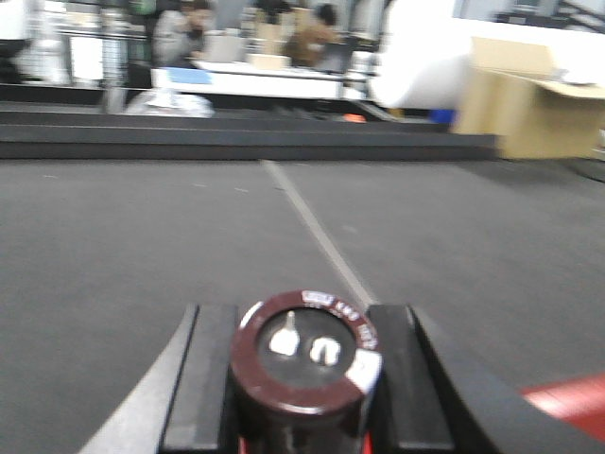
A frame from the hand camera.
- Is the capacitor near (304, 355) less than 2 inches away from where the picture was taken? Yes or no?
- no
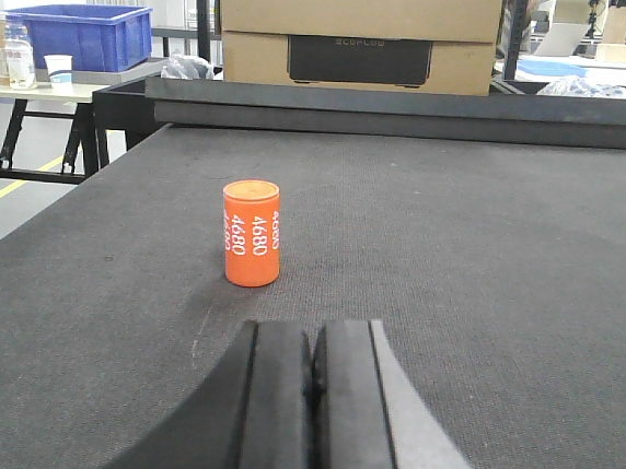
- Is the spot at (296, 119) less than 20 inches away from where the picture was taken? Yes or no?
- no
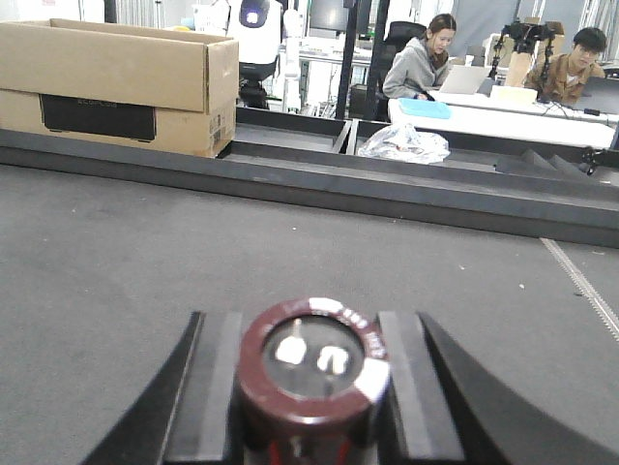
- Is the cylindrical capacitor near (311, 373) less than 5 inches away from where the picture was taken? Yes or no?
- yes
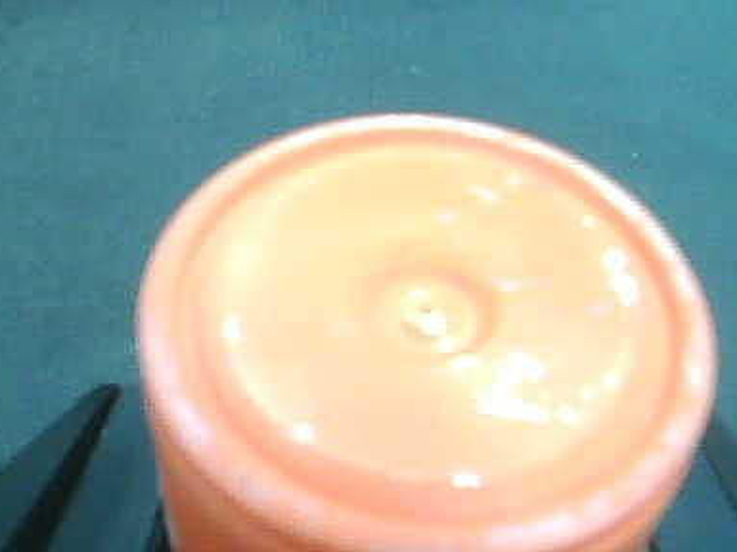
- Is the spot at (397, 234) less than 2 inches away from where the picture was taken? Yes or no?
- no
